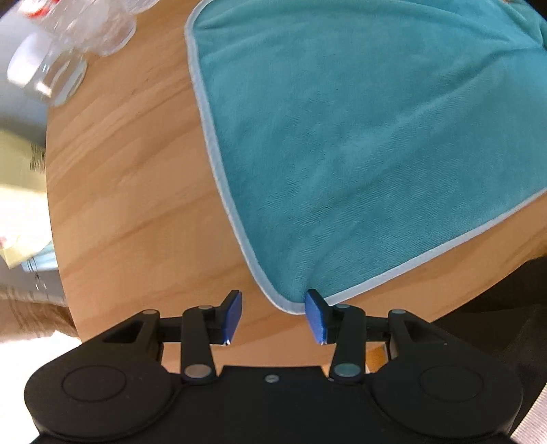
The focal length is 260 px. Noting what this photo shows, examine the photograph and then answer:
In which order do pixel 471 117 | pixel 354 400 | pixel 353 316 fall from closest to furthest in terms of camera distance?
pixel 354 400 → pixel 353 316 → pixel 471 117

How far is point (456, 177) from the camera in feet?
0.475

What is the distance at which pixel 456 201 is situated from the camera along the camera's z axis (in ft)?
0.474

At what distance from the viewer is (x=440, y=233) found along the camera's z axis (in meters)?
0.145

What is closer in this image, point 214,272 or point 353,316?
point 353,316

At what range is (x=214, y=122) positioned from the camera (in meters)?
0.169

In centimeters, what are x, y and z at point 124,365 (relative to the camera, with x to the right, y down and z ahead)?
(-4.2, 3.6, 5.4)

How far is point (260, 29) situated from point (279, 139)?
0.114m

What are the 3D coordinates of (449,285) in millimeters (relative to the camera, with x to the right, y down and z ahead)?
(120, 35, 147)

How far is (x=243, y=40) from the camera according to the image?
0.168 metres

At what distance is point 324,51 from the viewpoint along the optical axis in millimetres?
159

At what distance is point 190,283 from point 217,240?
0.123 feet

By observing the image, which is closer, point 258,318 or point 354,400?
point 354,400

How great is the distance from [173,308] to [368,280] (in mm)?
139

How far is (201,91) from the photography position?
0.170 metres

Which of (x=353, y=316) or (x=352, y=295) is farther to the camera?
(x=352, y=295)

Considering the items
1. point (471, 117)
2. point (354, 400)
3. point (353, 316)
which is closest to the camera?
point (354, 400)

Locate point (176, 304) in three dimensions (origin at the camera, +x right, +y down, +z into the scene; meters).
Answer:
(-0.075, 0.051, 0.174)

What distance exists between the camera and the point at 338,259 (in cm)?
15.5

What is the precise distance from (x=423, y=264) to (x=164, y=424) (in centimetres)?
16.6

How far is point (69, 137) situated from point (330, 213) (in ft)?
0.918

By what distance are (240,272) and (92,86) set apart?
10.46 inches

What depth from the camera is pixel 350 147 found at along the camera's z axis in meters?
0.156
